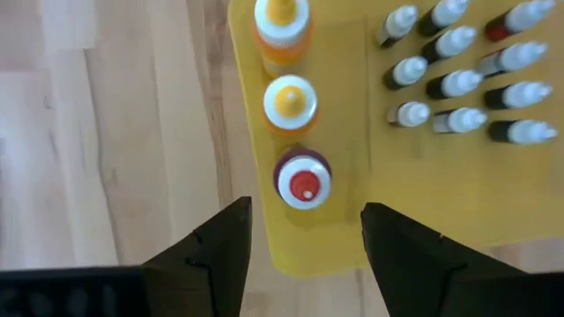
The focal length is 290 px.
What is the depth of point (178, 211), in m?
0.248
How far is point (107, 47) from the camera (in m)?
0.233
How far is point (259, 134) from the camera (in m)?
0.240
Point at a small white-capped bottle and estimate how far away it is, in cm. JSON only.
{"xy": [455, 84], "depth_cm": 19.8}
